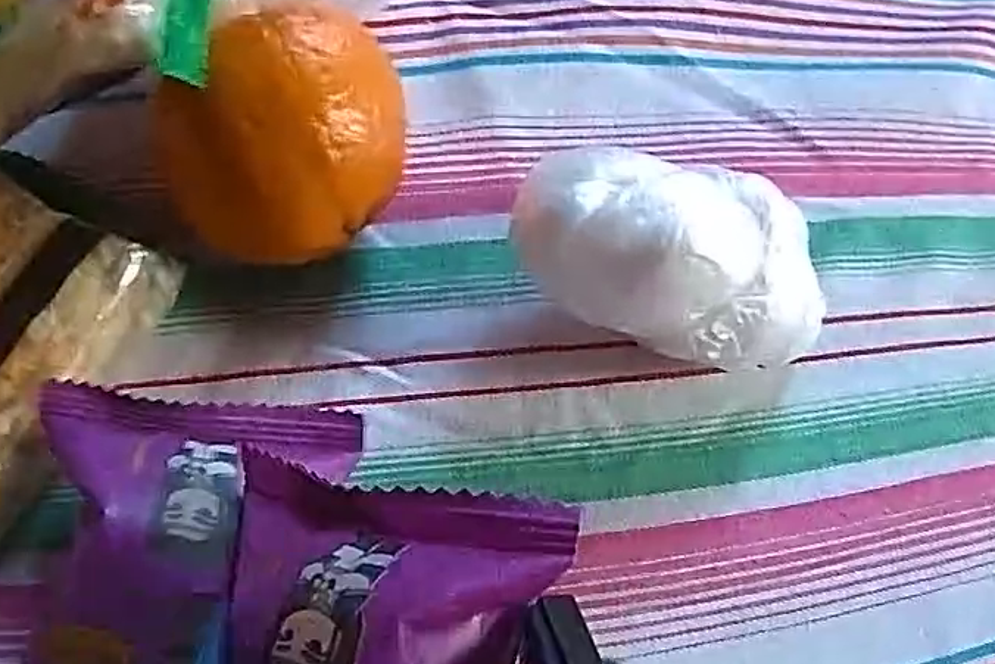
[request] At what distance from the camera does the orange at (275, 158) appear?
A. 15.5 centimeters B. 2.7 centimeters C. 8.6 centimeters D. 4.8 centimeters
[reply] A.
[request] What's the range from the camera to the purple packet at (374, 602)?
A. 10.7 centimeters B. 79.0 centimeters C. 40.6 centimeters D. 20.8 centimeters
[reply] A.
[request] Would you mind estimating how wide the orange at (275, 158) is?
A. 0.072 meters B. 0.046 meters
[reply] B.
